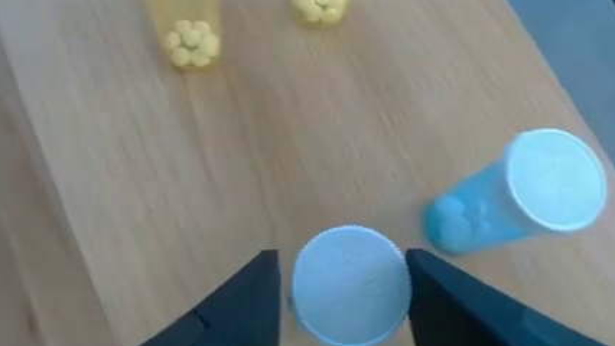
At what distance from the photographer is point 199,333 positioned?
0.215 feet

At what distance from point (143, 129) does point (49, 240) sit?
0.547ft

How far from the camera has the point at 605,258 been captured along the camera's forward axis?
17.6 cm

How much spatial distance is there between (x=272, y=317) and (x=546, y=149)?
0.079 metres

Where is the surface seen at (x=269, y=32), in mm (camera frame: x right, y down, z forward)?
(-15, -55, 184)

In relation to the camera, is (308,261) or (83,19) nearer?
(308,261)

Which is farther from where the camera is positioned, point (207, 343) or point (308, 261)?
point (308, 261)

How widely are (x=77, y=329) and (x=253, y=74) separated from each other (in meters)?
0.201

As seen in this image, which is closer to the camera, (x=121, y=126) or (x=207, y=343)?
(x=207, y=343)

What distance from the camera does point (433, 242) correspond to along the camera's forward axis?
16.7 centimetres

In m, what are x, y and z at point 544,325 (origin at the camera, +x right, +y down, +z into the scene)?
(0.035, 0.023, 0.069)

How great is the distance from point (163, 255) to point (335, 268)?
0.076 metres

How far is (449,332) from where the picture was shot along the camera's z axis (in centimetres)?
8.0

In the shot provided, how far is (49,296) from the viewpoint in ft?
0.912

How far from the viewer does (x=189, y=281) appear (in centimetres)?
15.4

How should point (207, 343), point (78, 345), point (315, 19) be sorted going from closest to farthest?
point (207, 343) → point (315, 19) → point (78, 345)

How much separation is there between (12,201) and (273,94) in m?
0.212

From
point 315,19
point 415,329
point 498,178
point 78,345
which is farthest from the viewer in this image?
point 78,345

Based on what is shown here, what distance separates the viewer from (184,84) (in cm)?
17.4

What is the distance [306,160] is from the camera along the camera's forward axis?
0.560ft

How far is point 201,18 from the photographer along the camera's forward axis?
15.4cm

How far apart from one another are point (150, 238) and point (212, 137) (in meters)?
0.041

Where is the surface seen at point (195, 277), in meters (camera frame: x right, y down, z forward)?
(-0.037, 0.035, 0.155)
